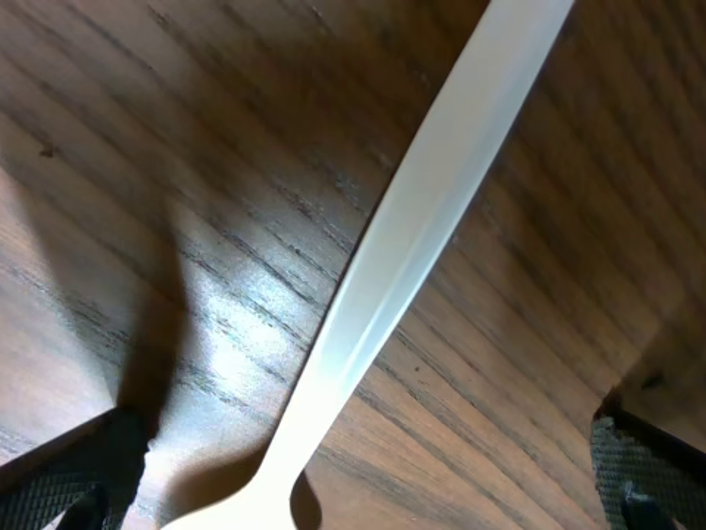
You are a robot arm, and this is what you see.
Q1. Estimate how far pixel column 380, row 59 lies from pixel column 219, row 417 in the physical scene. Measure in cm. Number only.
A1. 7.2

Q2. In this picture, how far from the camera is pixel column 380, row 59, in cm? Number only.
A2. 6.1

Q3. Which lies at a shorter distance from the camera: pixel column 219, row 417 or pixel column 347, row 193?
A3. pixel column 347, row 193

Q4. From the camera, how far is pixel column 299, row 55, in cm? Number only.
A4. 6.1

